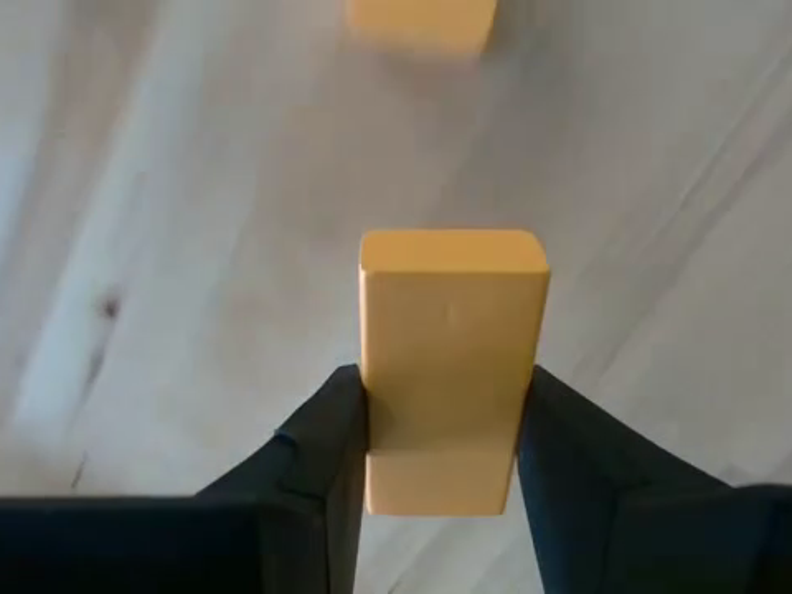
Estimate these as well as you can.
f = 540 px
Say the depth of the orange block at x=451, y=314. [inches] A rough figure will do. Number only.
3
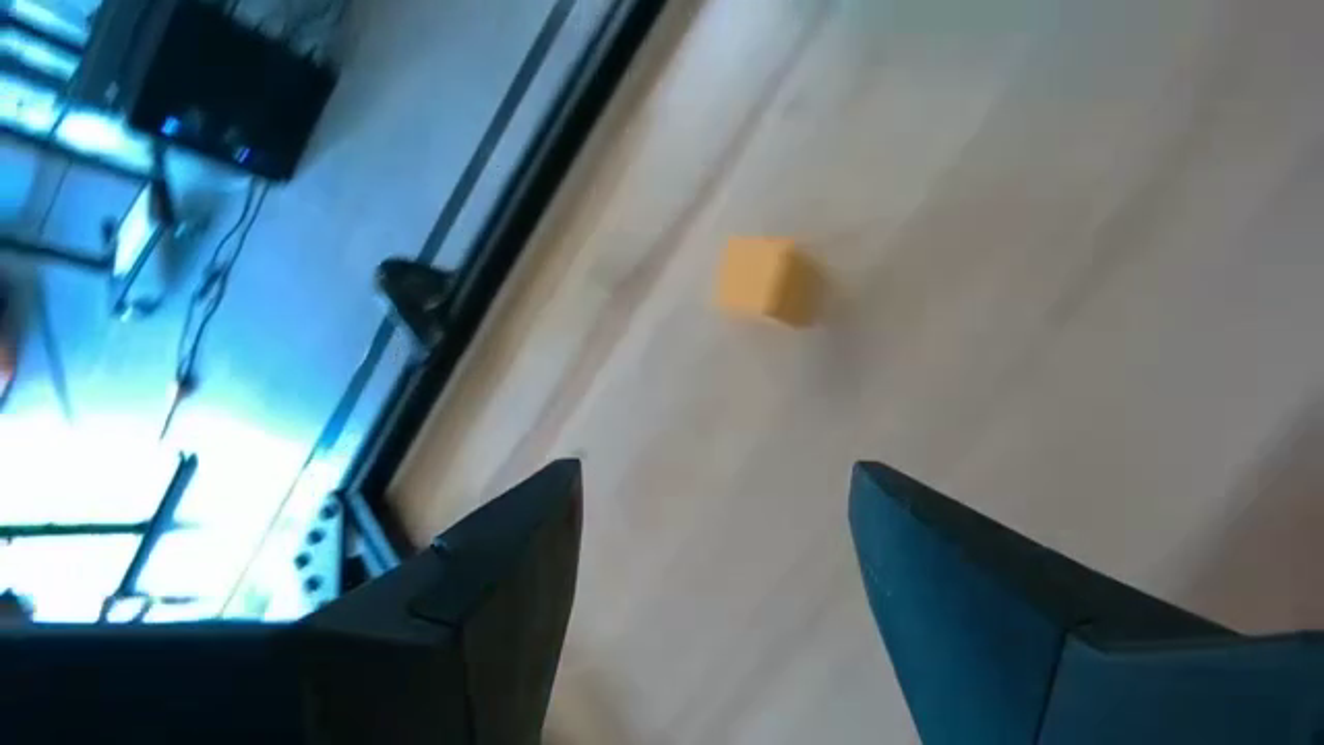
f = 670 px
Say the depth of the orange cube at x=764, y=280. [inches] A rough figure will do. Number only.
10
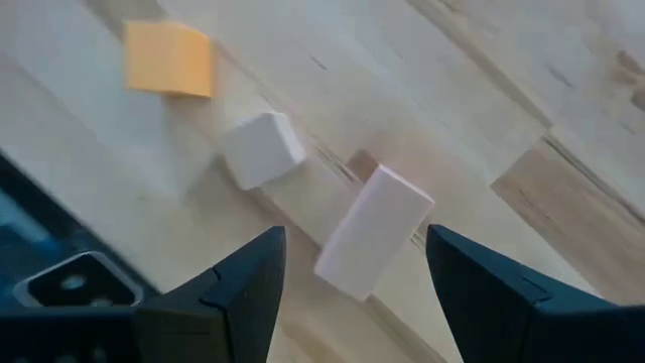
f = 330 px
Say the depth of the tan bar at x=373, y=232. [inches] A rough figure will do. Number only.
6
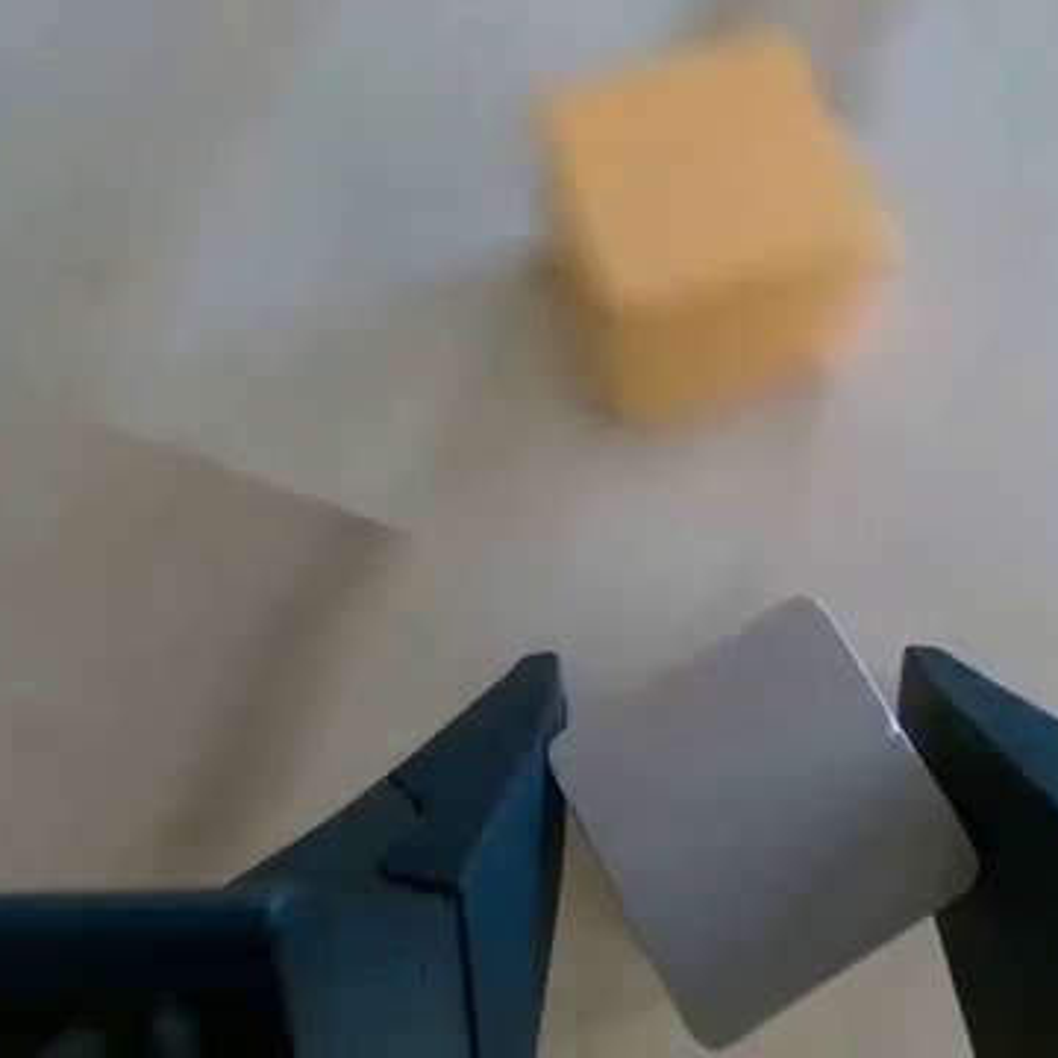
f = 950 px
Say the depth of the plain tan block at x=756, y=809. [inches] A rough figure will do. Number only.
3
